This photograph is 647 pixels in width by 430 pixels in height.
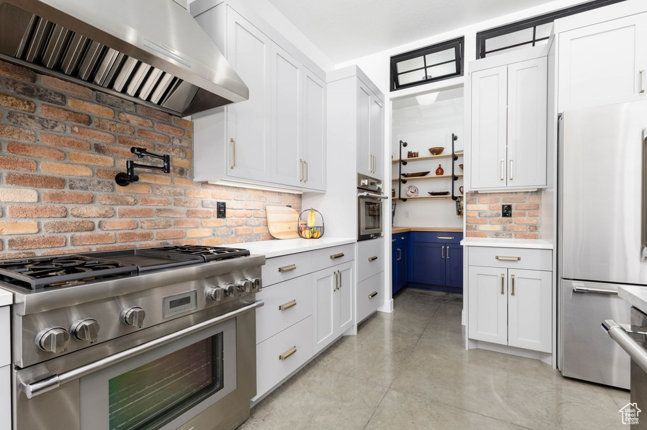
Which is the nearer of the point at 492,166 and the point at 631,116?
the point at 631,116

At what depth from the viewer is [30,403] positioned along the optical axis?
34.8 inches

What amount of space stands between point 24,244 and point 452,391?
2.41 m

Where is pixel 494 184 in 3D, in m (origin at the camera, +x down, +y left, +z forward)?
(-0.27, -1.55, 2.81)

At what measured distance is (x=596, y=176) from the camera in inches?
80.6

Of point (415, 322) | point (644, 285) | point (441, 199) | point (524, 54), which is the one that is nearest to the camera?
point (644, 285)

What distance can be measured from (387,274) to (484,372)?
155 cm

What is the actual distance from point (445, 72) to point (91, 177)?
11.1 ft

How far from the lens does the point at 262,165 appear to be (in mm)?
2205

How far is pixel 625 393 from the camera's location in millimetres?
1951

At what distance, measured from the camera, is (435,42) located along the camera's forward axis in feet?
11.1

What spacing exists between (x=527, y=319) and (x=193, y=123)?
2841 mm

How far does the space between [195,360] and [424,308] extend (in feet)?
9.79

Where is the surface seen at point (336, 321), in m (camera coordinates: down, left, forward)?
(0.88, -0.11, 2.56)

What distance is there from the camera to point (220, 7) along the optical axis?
73.9 inches

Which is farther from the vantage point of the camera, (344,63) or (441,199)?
(441,199)

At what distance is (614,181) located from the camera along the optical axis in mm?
1995

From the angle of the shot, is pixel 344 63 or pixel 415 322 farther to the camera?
pixel 344 63

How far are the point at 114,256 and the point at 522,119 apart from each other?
3.17 m

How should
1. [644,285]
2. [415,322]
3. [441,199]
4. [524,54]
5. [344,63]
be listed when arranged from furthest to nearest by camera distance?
[441,199] > [344,63] > [415,322] > [524,54] > [644,285]

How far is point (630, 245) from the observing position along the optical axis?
1956mm

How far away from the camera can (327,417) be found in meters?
1.72

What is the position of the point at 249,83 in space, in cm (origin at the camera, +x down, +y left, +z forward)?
(-88, 50, 208)
